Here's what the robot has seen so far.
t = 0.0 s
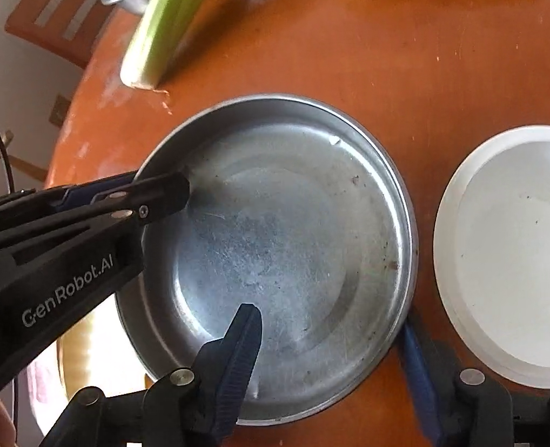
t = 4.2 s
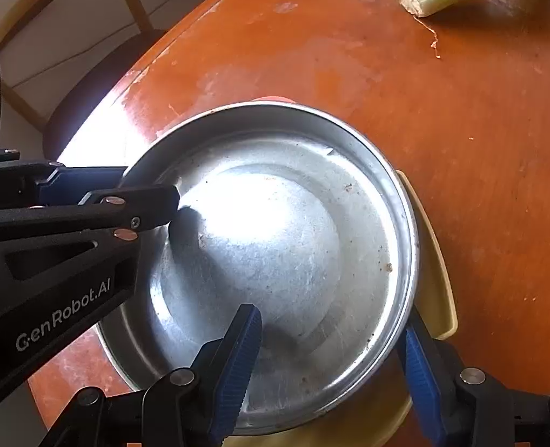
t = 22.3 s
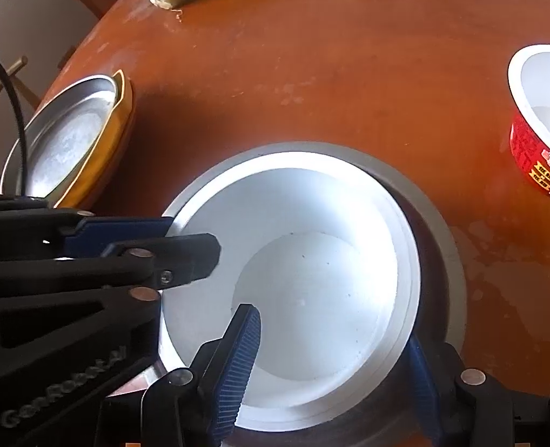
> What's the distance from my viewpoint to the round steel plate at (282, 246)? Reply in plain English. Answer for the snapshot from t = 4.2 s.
The depth of the round steel plate at (282, 246) is 13.7 cm.
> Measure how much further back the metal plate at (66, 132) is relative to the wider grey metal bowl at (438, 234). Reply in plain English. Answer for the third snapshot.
The camera's distance to the metal plate at (66, 132) is greater than its distance to the wider grey metal bowl at (438, 234) by 13.4 cm.
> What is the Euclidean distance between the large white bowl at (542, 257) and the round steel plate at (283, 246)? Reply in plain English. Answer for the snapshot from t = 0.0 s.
A string stretched from the large white bowl at (542, 257) to the round steel plate at (283, 246) would measure 13.0 cm.
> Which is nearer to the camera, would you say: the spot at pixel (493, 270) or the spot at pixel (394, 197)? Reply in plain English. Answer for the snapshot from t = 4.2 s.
Between the spot at pixel (394, 197) and the spot at pixel (493, 270), the nearer to the camera turns out to be the spot at pixel (394, 197).
